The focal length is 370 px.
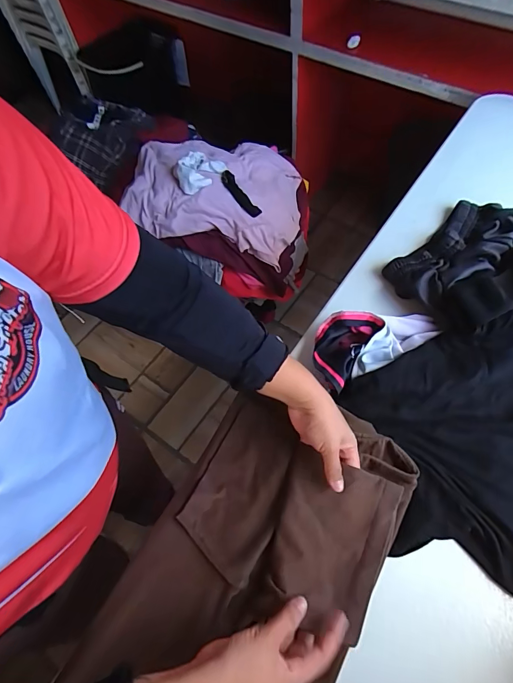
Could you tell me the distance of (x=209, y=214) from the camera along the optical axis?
952 mm

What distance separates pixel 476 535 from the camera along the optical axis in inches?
17.62

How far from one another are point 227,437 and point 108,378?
0.234m

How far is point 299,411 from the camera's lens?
454 mm

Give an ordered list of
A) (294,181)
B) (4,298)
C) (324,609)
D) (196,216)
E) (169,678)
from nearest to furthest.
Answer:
(4,298), (169,678), (324,609), (196,216), (294,181)

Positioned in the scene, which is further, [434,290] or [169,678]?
[434,290]

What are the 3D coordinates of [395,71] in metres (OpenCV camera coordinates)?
(0.390, -0.759, 1.022)

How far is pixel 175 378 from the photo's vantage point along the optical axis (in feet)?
4.510

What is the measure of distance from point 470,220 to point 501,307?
0.823 ft

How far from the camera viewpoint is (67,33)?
163.8 centimetres

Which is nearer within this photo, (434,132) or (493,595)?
(493,595)

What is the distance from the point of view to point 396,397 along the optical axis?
50.0 centimetres

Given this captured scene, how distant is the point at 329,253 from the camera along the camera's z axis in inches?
59.87

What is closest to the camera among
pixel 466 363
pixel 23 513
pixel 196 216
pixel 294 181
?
pixel 23 513

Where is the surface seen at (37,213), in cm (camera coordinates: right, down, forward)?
(-13.1, -7.7, 22.7)

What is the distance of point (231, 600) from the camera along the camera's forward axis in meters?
0.434

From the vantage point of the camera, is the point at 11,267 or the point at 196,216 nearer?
the point at 11,267

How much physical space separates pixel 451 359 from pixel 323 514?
0.282 m

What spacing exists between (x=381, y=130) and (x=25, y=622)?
1.556m

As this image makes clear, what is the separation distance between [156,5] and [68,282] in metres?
1.542

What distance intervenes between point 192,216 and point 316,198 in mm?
1063

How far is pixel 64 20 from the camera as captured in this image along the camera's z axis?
5.221 ft

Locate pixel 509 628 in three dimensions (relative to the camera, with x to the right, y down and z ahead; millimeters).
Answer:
(289, 327, 422)
